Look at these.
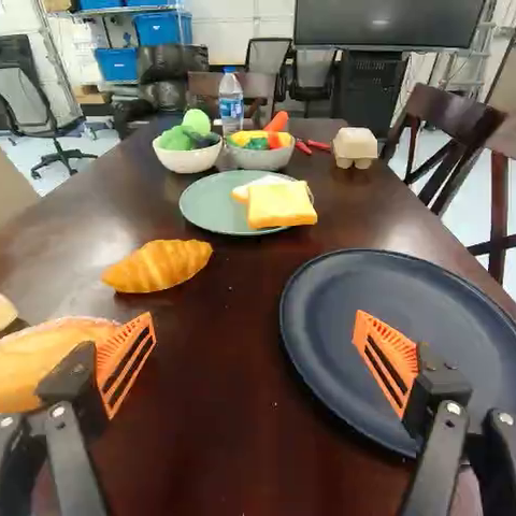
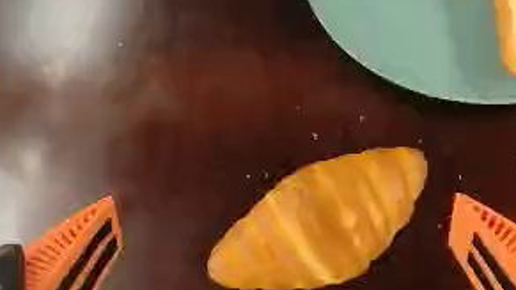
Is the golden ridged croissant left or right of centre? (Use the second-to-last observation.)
left
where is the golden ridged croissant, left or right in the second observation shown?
right
